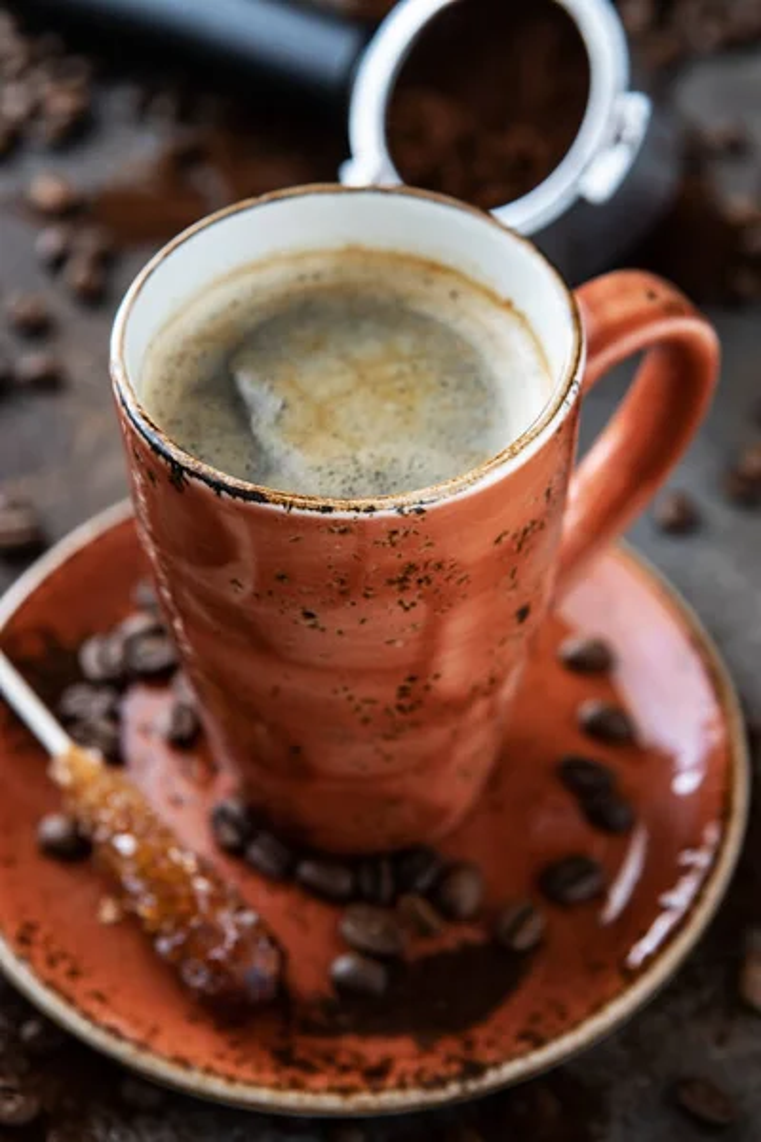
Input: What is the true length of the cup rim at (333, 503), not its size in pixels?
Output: It's 7.4 centimeters long.
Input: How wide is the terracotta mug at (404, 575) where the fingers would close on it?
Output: Something like 8.3 centimeters.
